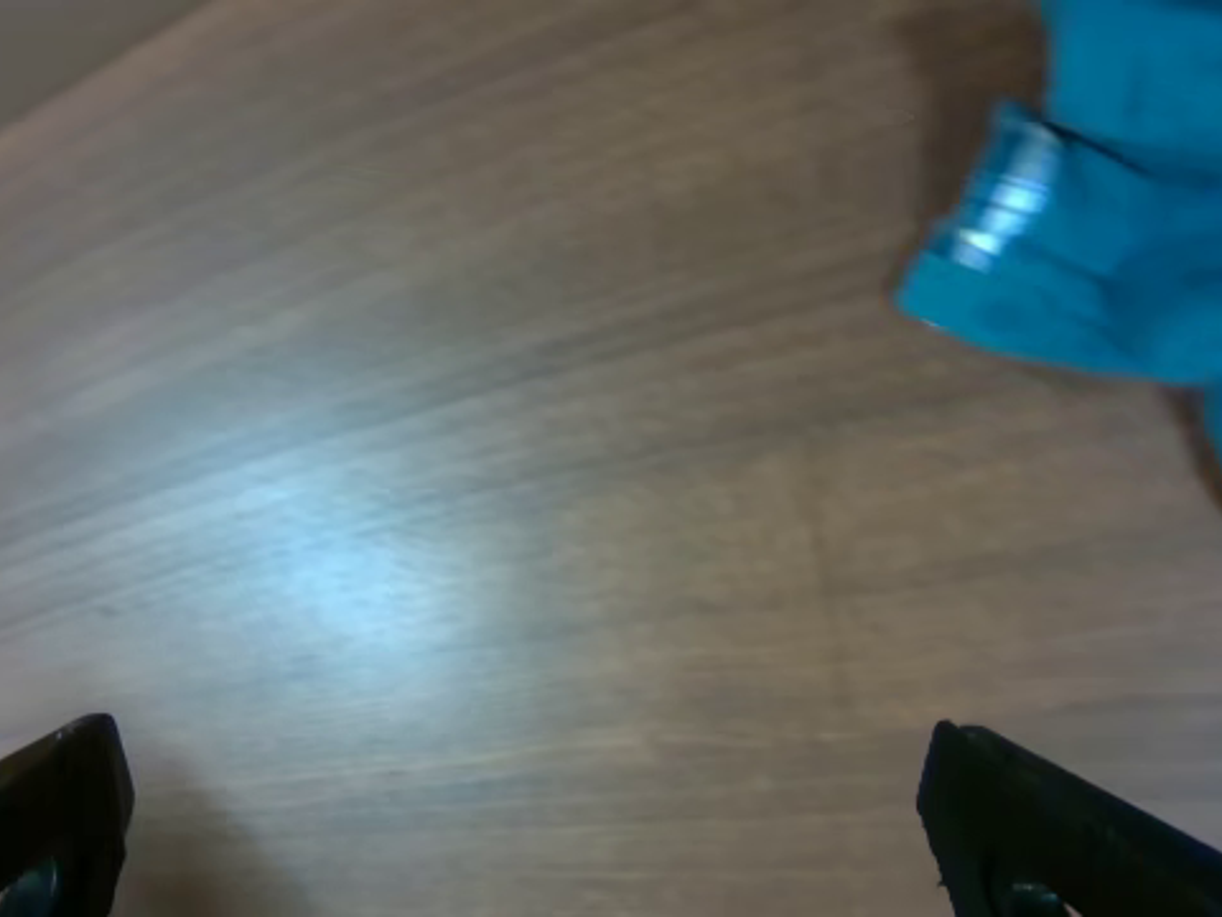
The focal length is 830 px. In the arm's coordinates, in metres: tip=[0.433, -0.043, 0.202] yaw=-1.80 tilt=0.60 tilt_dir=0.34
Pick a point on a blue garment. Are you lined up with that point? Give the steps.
Blue garment: pixel (1144, 253)
Spot straight below the gripper: (751, 593)
Gap right in the picture: about 0.117 m
Gap up in the picture: about 0.105 m
Picture right, in the arm's axes = (cos(yaw), sin(yaw)) = (cos(-1.80), sin(-1.80)) = (-0.227, -0.974)
Picture up, in the arm's axes = (-sin(yaw), cos(yaw)) = (0.974, -0.227)
Move = gap right * picture right + gap up * picture up = 0.117 * (-0.227, -0.974) + 0.105 * (0.974, -0.227) = (0.076, -0.138) m
Goal = tip + move = (0.433, -0.043) + (0.076, -0.138) = (0.509, -0.181) m
Length of the move = sqrt(0.076^2 + (-0.138)^2) = 0.158 m
Lined up (within 0.02 m)? 0.158 >= 0.02, so no
